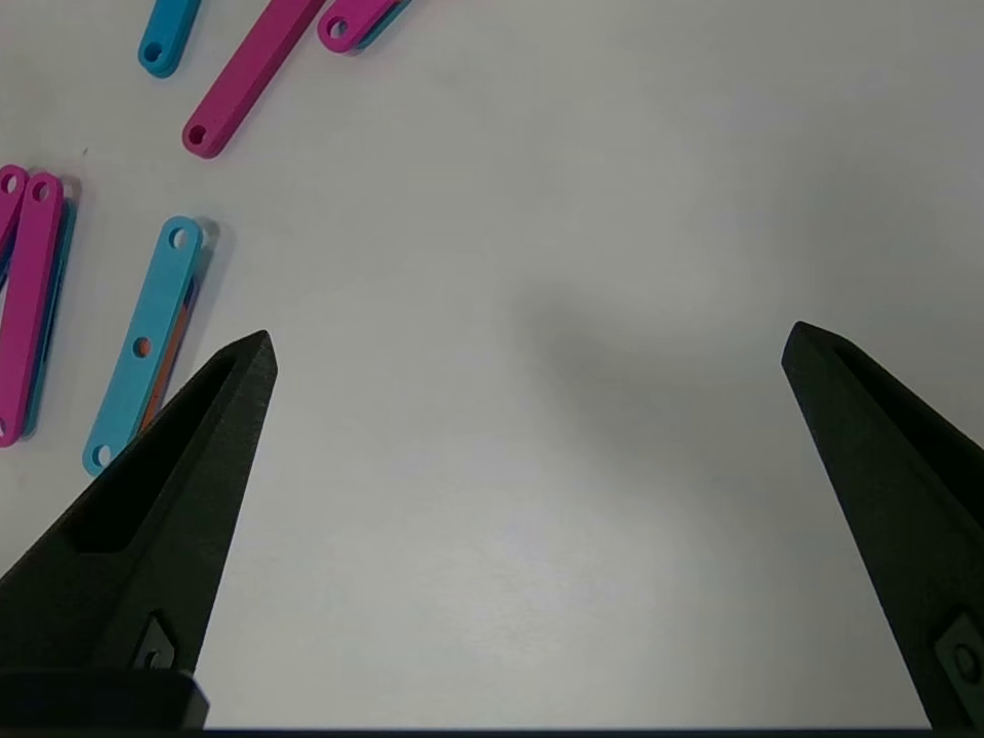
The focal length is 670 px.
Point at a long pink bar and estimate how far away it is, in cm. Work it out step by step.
Position in the image: (43, 196)
Endpoints: (0, 446), (48, 173)
Size in pixels = sqrt((48 - 0)^2 + (446 - 173)^2) = 277 px
Physical size: about 12.8 cm
Depth = focal length * physical size / size in pixels = 670 * 12.8 / 277 = 31.0 cm
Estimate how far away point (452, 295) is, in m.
0.267
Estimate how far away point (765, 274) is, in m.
0.239
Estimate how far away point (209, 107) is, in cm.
29.3
